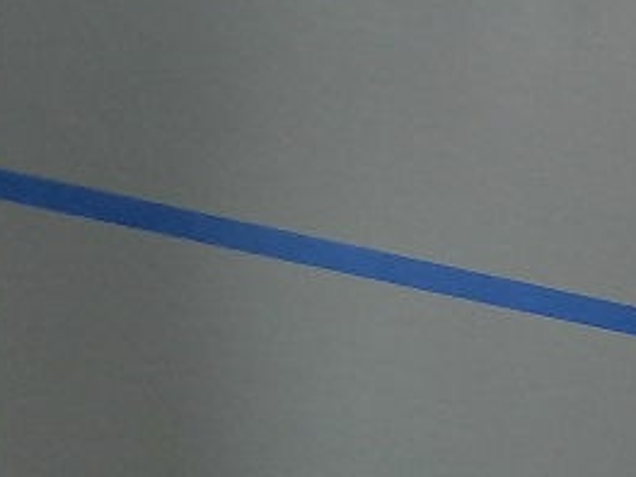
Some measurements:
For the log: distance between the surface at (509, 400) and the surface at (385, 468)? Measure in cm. 4.9 centimetres
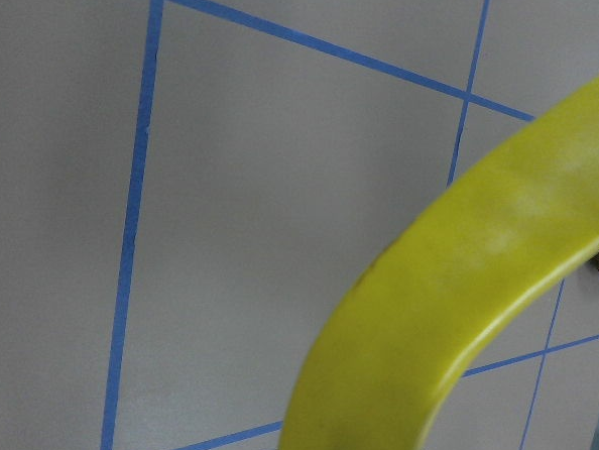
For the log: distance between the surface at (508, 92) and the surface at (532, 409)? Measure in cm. 63.1 centimetres
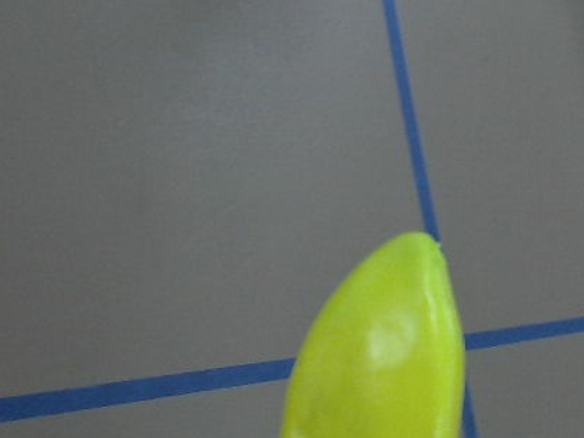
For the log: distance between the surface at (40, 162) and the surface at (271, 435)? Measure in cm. 16.9 centimetres
